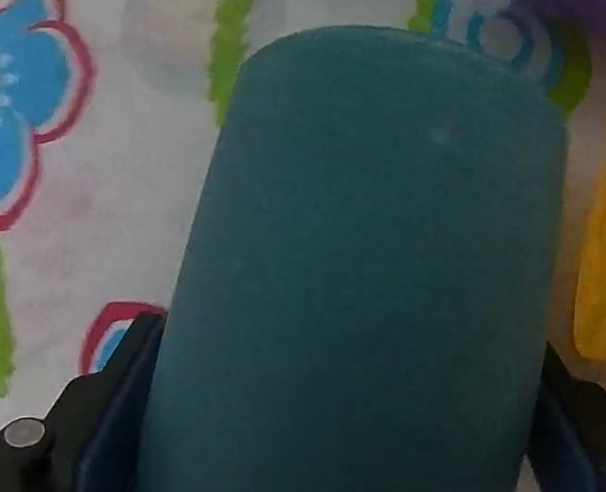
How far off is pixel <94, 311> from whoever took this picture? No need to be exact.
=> approximately 146 millimetres
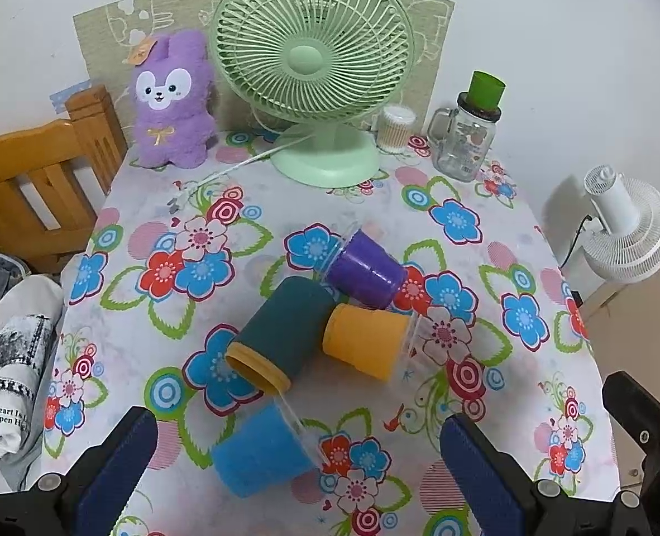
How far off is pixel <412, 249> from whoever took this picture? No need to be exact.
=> approximately 445 millimetres
